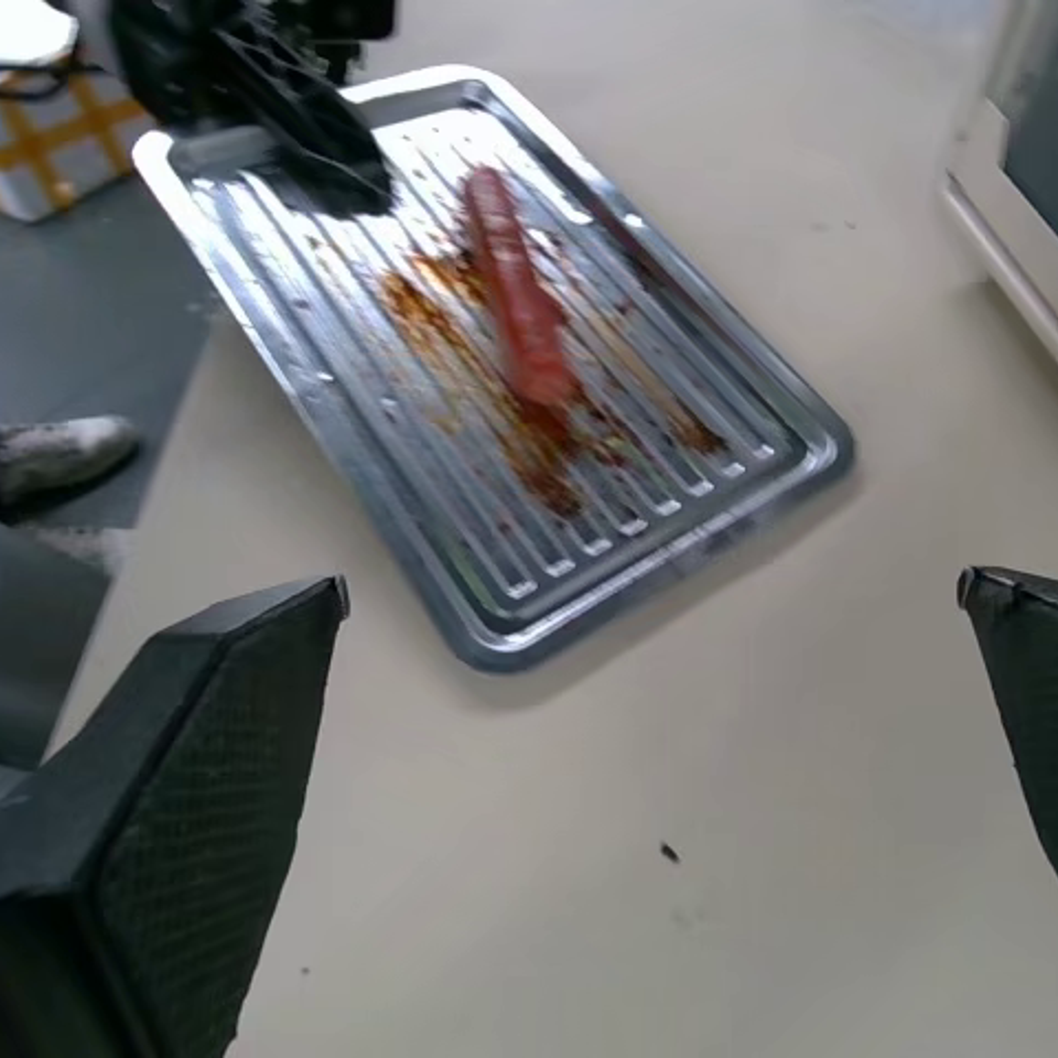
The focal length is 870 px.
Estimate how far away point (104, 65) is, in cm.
28.4
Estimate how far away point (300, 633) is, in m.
0.09
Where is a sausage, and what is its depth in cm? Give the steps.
Pixel: (523, 307)
Endpoints: (485, 298), (538, 284)
Span in the image = sqrt((538 - 485)^2 + (298 - 284)^2) = 55 px
Physical span: about 1.8 cm
Depth = focal length * physical span / span in the image = 870 * 1.8 / 55 = 28.5 cm
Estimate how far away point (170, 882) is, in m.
0.06
